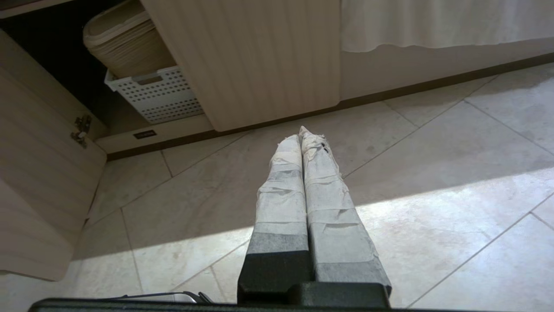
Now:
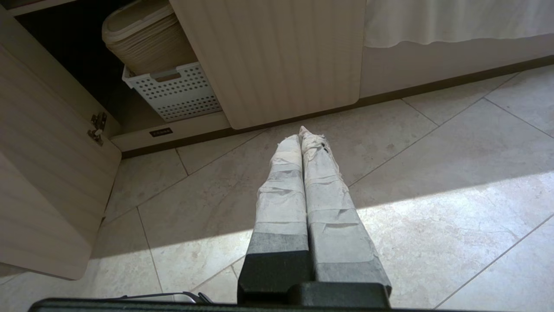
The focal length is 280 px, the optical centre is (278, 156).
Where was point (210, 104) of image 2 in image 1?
[194, 106]
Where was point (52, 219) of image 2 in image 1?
[32, 221]
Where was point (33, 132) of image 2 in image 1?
[12, 135]
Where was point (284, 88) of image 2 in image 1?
[264, 91]
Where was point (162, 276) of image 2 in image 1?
[143, 277]
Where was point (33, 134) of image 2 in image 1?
[13, 137]
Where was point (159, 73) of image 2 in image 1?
[141, 76]
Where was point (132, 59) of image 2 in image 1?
[114, 62]
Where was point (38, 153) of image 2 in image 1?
[18, 156]
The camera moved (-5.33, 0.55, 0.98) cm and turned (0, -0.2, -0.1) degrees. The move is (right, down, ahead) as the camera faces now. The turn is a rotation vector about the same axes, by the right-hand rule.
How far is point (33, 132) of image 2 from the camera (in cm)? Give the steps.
In image 1: (12, 135)
Lens distortion: small
Without the rotation = (12, 135) rotated by (0, 0.2, 0.1) degrees = (14, 135)
Parallax in x = 14 - 33 = -19 px
Pixels from centre = 14 - 278 = -264 px
Depth = (focal length · move right - pixels from centre · move ahead) / parallax = (280 · (-5.33) - (-264) · 0.98) / (-19) = (-1492.4 - (-258.72)) / (-19) = -1233.68 / (-19) = 64.9 cm
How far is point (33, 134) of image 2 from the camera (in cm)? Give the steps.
In image 1: (13, 137)
Lens distortion: too large to triangulate
Estimated depth ≈ 65.7 cm
